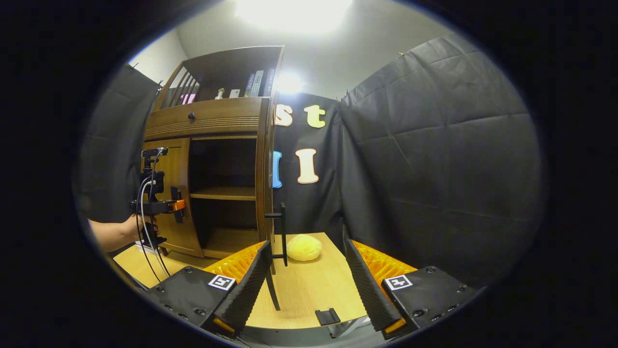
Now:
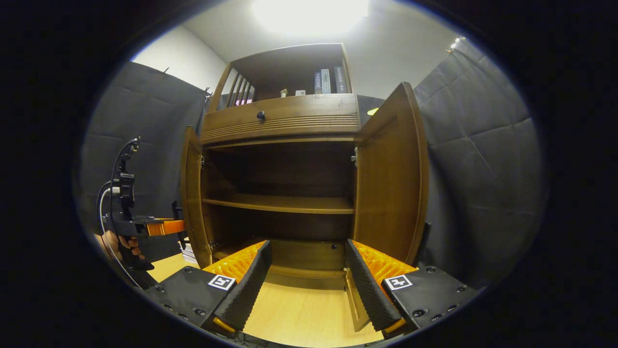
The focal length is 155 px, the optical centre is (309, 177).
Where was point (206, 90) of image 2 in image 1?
[160, 83]
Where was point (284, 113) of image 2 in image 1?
[211, 114]
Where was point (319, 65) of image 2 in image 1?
[259, 65]
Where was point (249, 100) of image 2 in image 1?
[192, 95]
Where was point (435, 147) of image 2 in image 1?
[361, 144]
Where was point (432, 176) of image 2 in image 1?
[357, 170]
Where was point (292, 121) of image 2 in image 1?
[216, 121]
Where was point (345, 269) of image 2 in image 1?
hidden
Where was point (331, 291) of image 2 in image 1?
hidden
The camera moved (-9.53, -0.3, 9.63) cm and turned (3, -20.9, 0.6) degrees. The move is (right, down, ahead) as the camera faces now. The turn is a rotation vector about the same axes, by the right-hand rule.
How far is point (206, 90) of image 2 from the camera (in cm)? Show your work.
In image 1: (160, 83)
Lens distortion: too large to triangulate
Estimated depth ≈ 96.7 cm
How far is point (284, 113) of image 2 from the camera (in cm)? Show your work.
In image 1: (211, 114)
Lens distortion: too large to triangulate
Estimated depth ≈ 41.2 cm
